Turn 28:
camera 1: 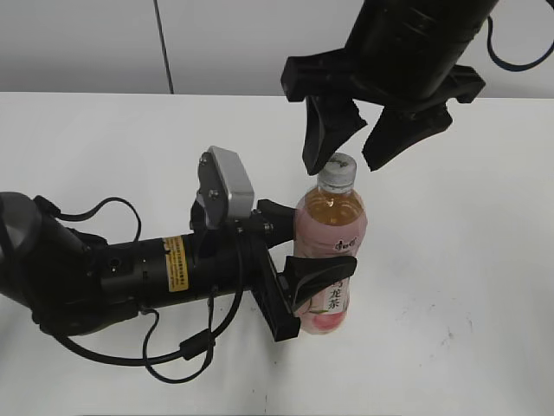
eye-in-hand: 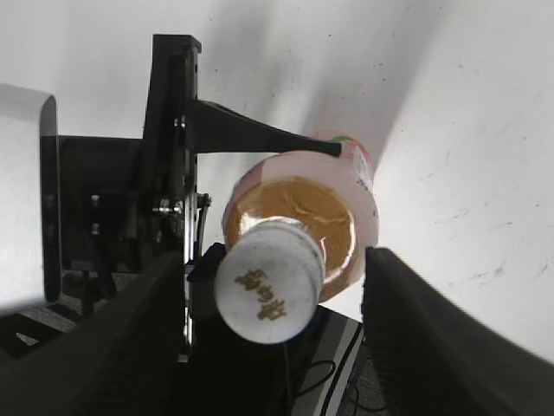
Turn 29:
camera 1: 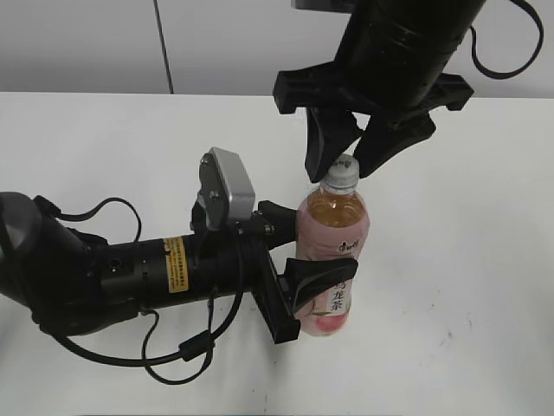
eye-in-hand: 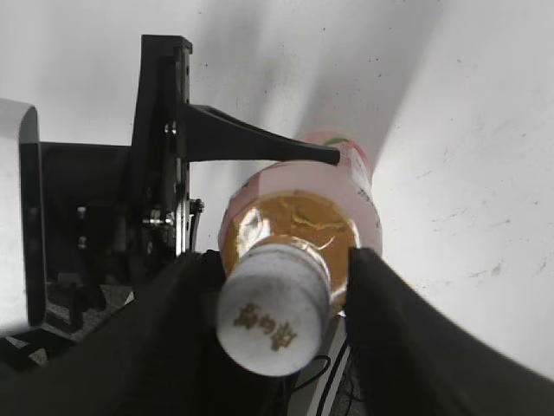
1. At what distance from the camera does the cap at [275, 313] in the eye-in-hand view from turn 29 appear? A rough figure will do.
~10 cm.
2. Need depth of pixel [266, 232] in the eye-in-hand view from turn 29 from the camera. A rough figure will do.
~14 cm.
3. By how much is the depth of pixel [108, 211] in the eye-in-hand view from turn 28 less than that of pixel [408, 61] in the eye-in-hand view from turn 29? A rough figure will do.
11 cm.
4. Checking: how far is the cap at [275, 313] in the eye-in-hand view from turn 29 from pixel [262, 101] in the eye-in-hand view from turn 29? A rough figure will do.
~23 cm.
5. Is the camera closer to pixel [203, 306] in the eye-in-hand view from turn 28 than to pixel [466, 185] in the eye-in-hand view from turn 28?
Yes.
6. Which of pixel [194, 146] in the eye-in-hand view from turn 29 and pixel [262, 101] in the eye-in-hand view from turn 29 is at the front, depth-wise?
Pixel [194, 146] in the eye-in-hand view from turn 29.
